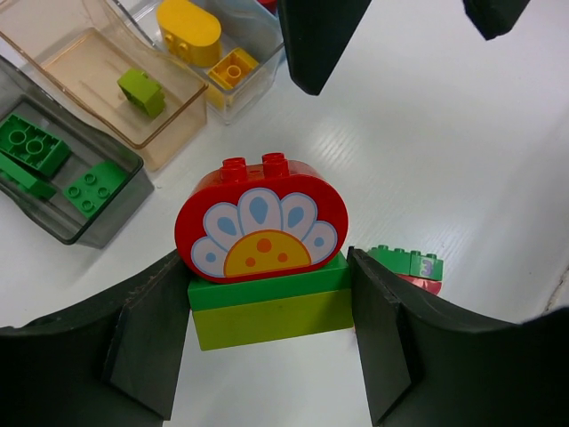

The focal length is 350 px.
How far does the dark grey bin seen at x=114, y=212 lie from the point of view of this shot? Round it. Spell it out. Twenty-seven centimetres
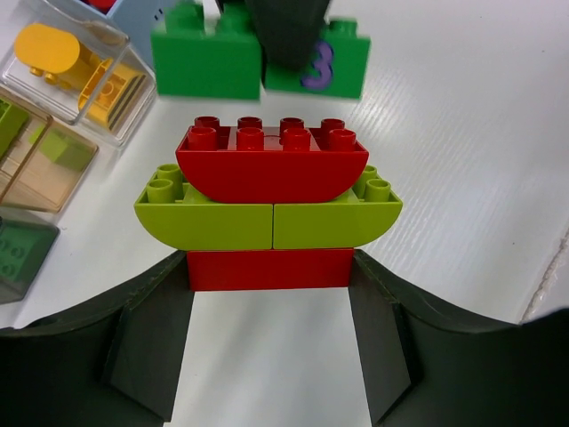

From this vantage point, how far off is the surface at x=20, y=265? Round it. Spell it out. Twenty-nine centimetres
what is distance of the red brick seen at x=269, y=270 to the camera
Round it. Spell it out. Fourteen centimetres
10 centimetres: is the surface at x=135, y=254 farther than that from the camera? Yes
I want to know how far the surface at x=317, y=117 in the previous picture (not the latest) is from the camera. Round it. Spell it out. Thirty-six centimetres
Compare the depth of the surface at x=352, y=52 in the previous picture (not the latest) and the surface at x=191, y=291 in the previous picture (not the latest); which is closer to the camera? The surface at x=191, y=291 in the previous picture (not the latest)
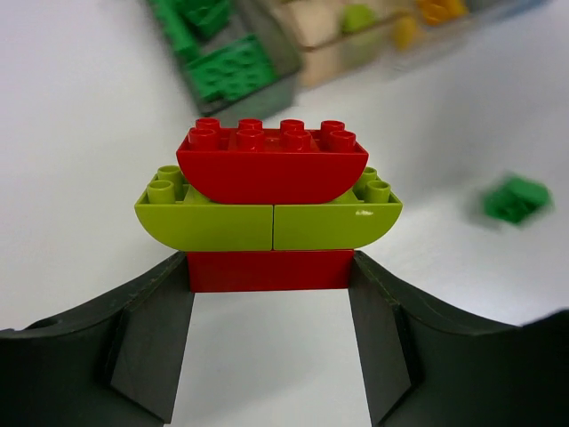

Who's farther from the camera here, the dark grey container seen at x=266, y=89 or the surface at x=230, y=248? The dark grey container seen at x=266, y=89
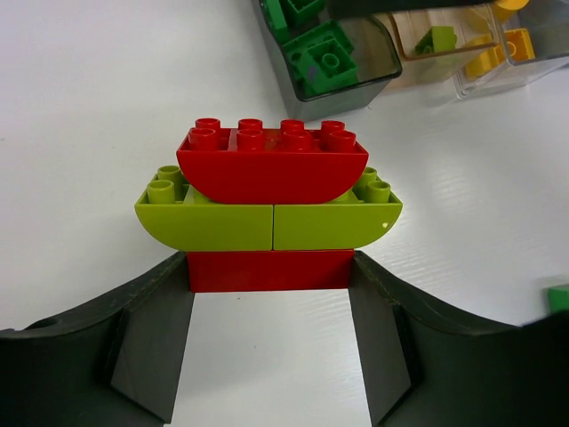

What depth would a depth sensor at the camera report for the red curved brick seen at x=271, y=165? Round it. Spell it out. Eleven centimetres
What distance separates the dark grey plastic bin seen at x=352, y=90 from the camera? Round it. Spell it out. Twenty-five centimetres
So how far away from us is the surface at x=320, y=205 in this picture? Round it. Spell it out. Twelve centimetres
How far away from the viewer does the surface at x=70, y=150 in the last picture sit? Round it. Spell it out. Twenty-eight centimetres
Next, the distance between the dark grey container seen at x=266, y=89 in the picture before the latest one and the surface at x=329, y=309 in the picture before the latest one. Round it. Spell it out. Seventeen centimetres
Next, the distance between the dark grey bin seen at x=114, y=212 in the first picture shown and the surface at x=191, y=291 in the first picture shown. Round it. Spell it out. Seventeen centimetres
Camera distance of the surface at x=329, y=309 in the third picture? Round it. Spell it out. Twenty-eight centimetres
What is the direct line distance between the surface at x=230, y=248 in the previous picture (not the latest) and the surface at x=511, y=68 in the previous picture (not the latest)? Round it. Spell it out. Thirty-one centimetres
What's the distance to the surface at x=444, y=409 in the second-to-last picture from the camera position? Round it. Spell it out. Six centimetres
